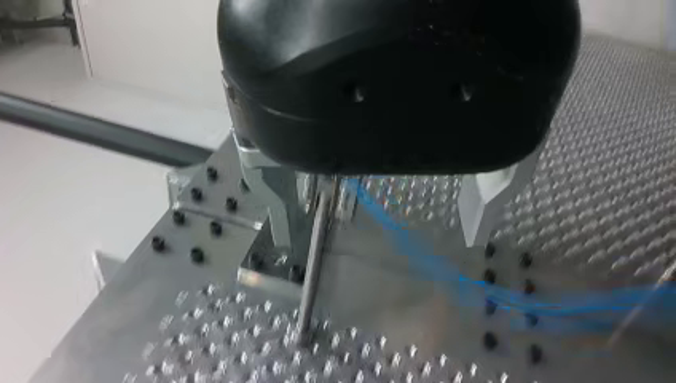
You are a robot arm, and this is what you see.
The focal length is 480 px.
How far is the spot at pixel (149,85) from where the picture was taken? Depth: 178.4 centimeters.
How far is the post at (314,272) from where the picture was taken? Depth: 27.2 centimeters.
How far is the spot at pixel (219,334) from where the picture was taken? Depth: 30.3 centimeters.
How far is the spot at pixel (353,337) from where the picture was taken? Depth: 31.7 centimeters.
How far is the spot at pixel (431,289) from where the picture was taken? Depth: 35.9 centimeters.
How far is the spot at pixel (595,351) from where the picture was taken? Depth: 33.9 centimeters.
